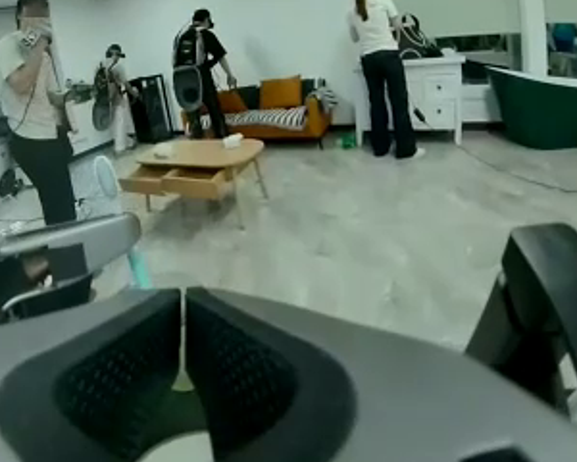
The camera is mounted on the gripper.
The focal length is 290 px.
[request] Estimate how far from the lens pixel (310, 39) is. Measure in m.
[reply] 2.89 meters
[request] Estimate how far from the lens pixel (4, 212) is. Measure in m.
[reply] 2.08 meters
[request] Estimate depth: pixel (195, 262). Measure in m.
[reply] 1.57 meters
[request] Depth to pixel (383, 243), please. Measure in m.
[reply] 1.66 meters
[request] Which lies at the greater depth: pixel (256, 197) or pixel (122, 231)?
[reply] pixel (256, 197)
